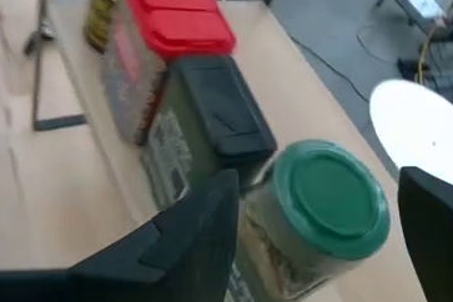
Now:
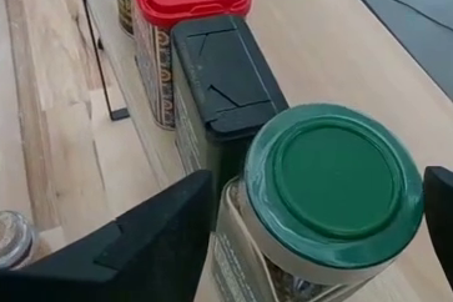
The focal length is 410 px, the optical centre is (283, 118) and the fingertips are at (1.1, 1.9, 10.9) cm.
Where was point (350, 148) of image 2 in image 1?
[341, 175]
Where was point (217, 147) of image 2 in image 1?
[217, 167]
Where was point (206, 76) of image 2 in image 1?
[209, 106]
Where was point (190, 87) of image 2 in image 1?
[195, 114]
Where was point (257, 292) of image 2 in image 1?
[256, 285]
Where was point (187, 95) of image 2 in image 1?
[188, 119]
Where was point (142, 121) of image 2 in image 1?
[106, 138]
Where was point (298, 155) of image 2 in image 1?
[308, 177]
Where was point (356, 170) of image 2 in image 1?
[346, 191]
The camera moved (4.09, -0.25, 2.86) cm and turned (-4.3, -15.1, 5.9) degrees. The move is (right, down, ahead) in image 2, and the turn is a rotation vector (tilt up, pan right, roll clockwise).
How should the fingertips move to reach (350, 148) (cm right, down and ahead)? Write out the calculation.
Match in image 1: (341, 175)
Lens distortion: small
Without the rotation = (341, 175) rotated by (4.3, 15.1, -5.9) degrees = (462, 134)
Disparity in x = 462 − 350 = 112 px
Pixels from centre = 462 − 283 = 179 px
Depth = (focal length × move right − pixels from centre × move ahead) / disparity = (410 × 4.09 − 179 × 2.86) / 112 = (1676.9 − 511.94) / 112 = 1164.96 / 112 = 10.4 cm
Right of the camera = (x − centre x) × depth / focal length = (350 − 283) × 10.4 / 410 = 1.7 cm
Down from the camera = (y − centre y) × depth / focal length = (148 − 118) × 10.4 / 410 = 0.8 cm
From the fingertips = (right, down, depth) − fingertips = (1.7, 0.8, 10.4) − (1.1, 1.9, 10.9) = (0.6, -1.1, -0.5) cm
Between the fingers? maybe
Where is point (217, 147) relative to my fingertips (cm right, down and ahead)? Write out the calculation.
Match in image 1: (217, 167)
Lens distortion: small
Without the rotation = (217, 167) rotated by (4.3, 15.1, -5.9) degrees = (329, 137)
Disparity in x = 329 − 217 = 112 px
Pixels from centre = 329 − 283 = 46 px
Depth = (focal length × move right − pixels from centre × move ahead) / disparity = (410 × 4.09 − 46 × 2.86) / 112 = (1676.9 − 131.56) / 112 = 1545.34 / 112 = 13.8 cm
Right of the camera = (x − centre x) × depth / focal length = (217 − 283) × 13.8 / 410 = -2.2 cm
Down from the camera = (y − centre y) × depth / focal length = (147 − 118) × 13.8 / 410 = 1.0 cm
From the fingertips = (right, down, depth) − fingertips = (-2.2, 1.0, 13.8) − (1.1, 1.9, 10.9) = (-3.3, -0.9, 2.9) cm
Between the fingers? no
